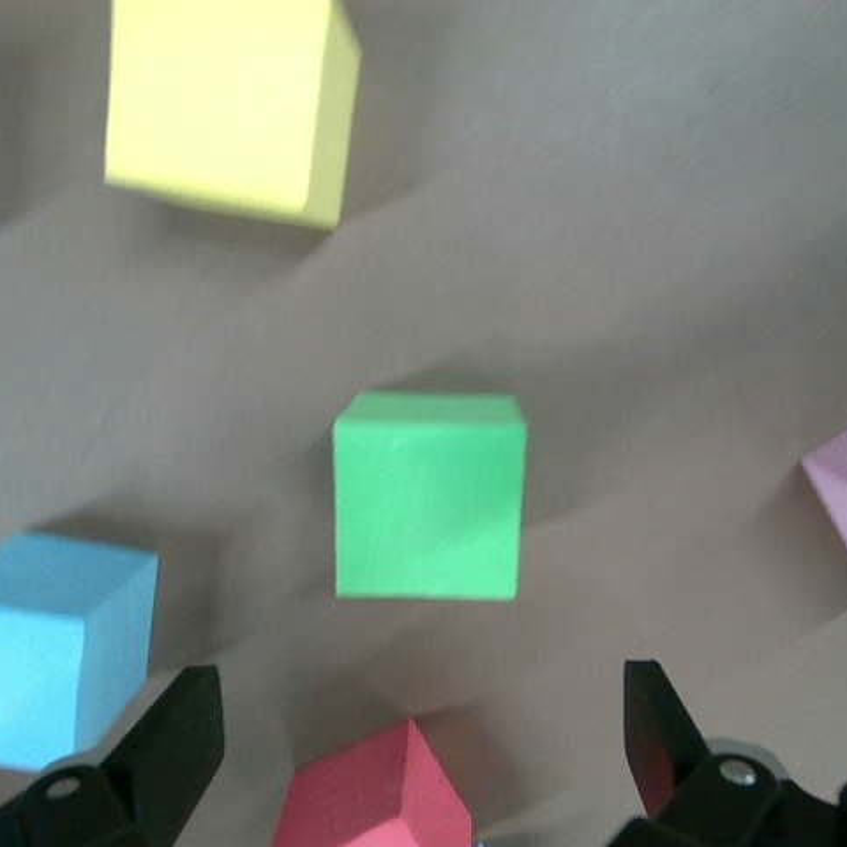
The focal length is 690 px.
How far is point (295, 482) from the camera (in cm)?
28.2
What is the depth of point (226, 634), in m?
0.29
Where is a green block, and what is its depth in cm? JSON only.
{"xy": [427, 493], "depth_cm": 22.2}
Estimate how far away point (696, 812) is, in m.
0.09
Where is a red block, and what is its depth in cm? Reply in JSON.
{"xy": [376, 787], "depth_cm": 26.8}
